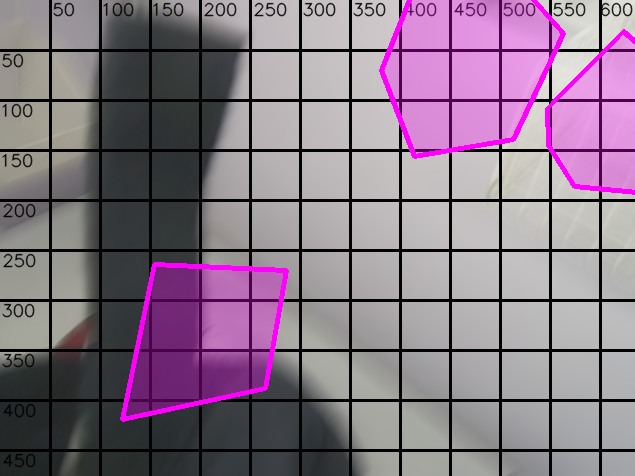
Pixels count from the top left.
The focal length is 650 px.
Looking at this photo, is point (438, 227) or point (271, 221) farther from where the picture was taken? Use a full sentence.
Between point (271, 221) and point (438, 227), the one that lies farther from the camera is point (271, 221).
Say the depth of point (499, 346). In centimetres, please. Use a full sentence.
Seen from the camera, point (499, 346) lies at a depth of 62.5 centimeters.
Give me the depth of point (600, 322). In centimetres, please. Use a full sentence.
The range from the camera to point (600, 322) is 56.2 centimeters.
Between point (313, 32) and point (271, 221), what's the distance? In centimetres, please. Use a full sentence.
In the real scene, point (313, 32) and point (271, 221) are separated by 21.7 centimeters, point to point.
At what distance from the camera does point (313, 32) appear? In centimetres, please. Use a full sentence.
Point (313, 32) appears at a camera distance of 61.6 centimeters.
